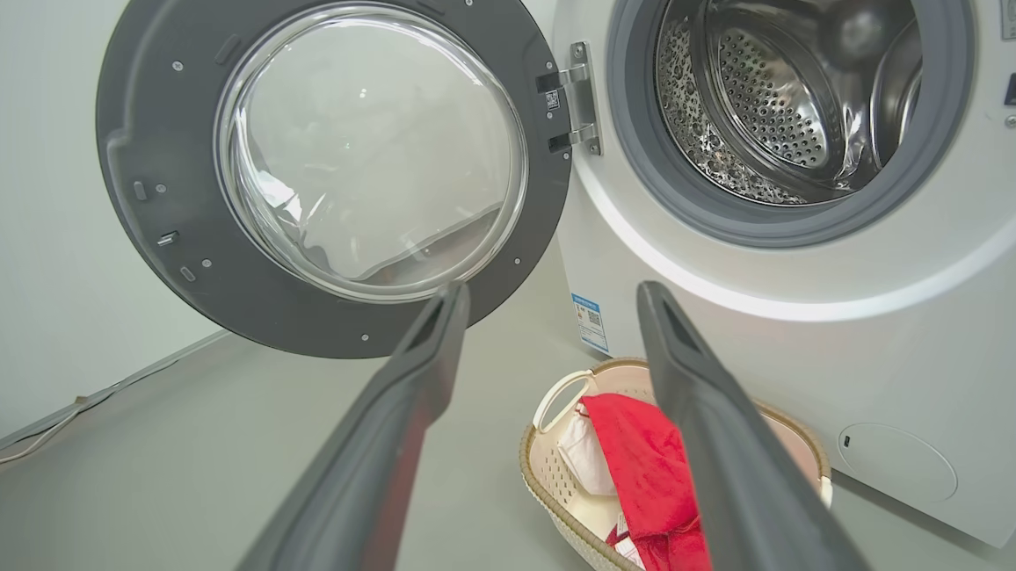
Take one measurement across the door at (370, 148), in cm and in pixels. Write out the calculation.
Actual size ≈ 46.6 cm
Edge pixels: (97, 148), (569, 148)
Size in the image = 569 - 97 = 472 px
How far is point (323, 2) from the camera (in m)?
0.379
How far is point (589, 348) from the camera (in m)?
0.868
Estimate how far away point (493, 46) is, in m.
0.465
